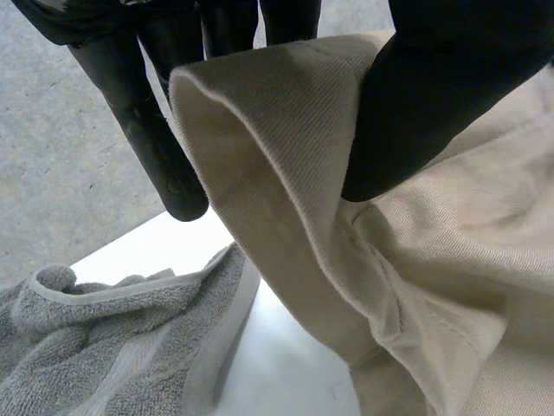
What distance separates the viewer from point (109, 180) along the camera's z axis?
581 mm

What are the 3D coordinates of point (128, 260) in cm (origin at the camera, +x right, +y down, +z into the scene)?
(-21.5, 7.1, 48.7)

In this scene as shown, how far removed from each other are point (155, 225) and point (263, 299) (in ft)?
1.21

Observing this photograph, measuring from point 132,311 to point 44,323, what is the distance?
0.06m

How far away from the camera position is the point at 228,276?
11.96 inches

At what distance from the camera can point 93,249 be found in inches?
23.10

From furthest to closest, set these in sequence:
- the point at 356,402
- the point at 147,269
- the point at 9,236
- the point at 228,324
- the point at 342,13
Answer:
the point at 342,13
the point at 9,236
the point at 147,269
the point at 228,324
the point at 356,402

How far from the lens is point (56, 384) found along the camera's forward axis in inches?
9.30

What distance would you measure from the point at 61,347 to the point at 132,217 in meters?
0.38

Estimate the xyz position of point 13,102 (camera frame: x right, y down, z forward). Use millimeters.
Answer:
(-391, -160, 498)

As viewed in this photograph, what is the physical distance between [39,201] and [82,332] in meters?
0.37

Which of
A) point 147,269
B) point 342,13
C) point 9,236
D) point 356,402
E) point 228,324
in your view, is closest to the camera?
point 356,402

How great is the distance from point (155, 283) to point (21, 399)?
112 mm

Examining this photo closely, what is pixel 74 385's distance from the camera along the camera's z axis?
24.1 cm

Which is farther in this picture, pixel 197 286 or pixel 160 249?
pixel 160 249

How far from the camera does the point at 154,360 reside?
0.24 metres

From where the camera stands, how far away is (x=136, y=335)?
0.906 feet

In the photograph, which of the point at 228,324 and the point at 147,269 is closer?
the point at 228,324

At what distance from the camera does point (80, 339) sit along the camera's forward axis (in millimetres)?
267

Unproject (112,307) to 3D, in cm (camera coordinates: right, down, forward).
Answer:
(-12.6, 7.3, 25.7)

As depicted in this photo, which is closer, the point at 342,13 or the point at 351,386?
the point at 351,386

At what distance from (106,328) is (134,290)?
4.0 cm

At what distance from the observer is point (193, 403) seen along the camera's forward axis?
0.20m
